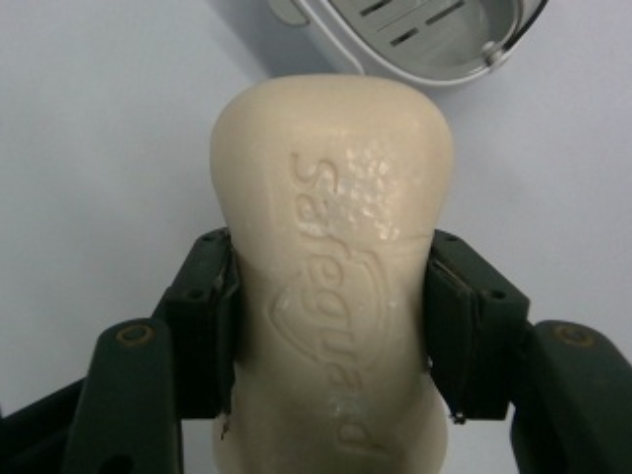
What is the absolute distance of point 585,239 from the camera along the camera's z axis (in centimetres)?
20.9

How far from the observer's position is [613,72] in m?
0.221

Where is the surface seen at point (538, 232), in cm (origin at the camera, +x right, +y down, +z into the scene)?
(10.3, -0.2, 20.6)

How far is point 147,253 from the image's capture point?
0.185 metres

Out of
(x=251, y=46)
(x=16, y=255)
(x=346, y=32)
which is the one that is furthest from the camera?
(x=251, y=46)

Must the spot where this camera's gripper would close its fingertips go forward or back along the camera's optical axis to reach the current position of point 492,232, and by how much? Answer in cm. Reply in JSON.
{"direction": "forward", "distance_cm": 9.1}

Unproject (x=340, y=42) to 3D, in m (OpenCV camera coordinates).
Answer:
(0.009, -0.073, 0.161)

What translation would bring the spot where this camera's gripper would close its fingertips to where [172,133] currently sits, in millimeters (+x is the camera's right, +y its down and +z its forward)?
(-67, -54, 79)

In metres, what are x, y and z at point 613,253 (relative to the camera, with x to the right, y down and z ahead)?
(0.139, 0.008, 0.210)

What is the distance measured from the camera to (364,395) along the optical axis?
81mm

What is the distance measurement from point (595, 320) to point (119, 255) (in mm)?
218

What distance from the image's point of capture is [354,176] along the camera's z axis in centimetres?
7.9

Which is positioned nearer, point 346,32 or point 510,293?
point 510,293

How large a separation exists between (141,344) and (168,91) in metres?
0.159

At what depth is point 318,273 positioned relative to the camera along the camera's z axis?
0.079 m

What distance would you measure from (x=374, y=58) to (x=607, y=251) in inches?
5.74

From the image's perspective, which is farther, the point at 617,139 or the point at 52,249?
the point at 617,139

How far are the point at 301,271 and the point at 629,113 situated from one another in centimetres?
21.9

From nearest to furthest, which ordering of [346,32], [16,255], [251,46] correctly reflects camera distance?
[346,32] → [16,255] → [251,46]

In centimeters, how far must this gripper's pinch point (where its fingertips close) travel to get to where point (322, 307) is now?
3.4

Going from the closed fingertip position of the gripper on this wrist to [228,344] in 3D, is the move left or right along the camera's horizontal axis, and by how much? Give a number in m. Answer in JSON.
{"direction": "left", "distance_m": 0.018}

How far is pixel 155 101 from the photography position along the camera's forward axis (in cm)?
19.2

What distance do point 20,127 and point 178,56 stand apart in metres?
0.078

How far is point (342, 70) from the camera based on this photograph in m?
0.173

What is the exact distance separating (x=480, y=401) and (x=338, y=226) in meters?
0.039

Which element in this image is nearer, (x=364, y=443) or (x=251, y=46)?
(x=364, y=443)

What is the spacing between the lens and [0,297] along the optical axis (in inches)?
6.92
